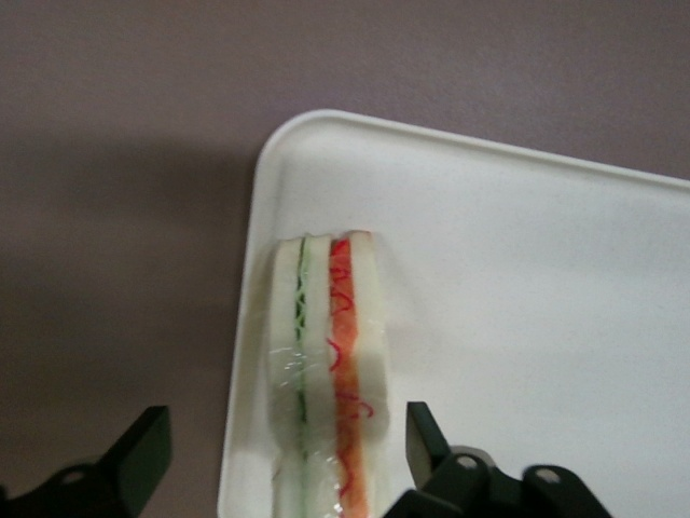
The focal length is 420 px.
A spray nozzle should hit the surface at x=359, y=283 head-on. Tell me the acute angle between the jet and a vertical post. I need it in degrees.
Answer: 62
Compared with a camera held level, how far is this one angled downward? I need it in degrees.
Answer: 75
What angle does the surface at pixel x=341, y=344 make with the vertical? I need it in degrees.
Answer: 49
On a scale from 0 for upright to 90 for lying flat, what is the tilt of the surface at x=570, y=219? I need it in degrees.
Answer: 90
